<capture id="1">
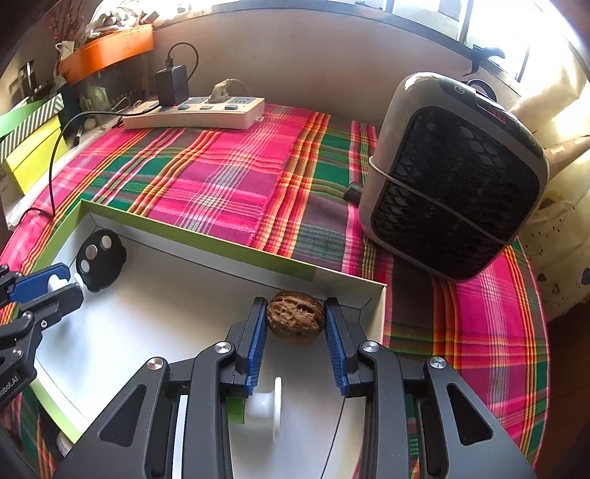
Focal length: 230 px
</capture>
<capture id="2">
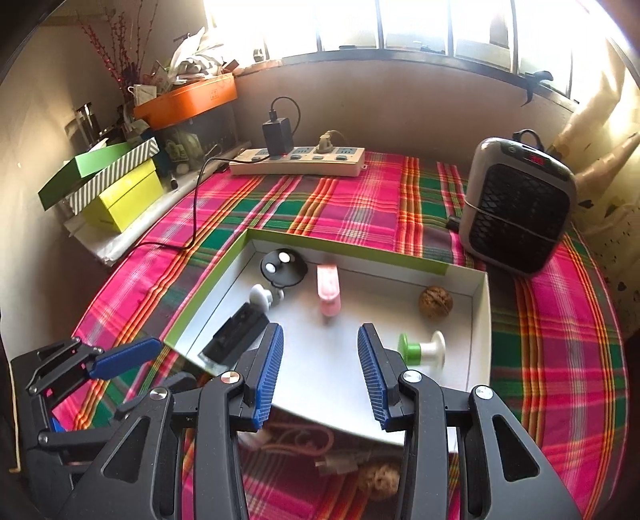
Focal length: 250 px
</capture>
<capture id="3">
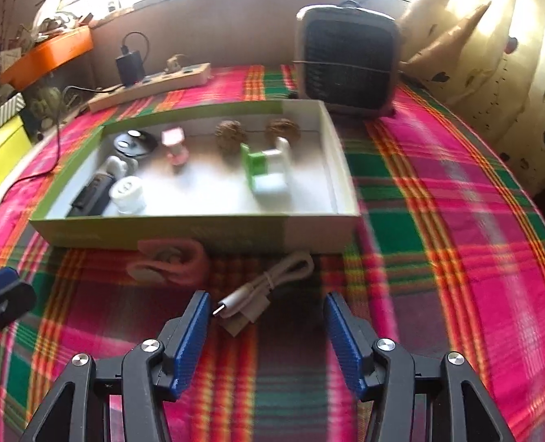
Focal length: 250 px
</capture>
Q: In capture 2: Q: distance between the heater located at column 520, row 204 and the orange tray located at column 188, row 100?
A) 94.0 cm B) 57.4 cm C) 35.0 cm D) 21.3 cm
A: B
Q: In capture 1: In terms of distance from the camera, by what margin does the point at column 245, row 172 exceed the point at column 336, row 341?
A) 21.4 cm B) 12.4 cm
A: B
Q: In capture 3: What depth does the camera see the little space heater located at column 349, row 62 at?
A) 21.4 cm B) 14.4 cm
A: A
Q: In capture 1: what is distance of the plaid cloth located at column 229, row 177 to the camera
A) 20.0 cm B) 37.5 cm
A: A
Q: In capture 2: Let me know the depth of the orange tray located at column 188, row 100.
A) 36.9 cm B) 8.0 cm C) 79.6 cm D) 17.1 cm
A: A
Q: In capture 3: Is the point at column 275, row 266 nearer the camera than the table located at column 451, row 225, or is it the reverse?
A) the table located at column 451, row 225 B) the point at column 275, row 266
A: B
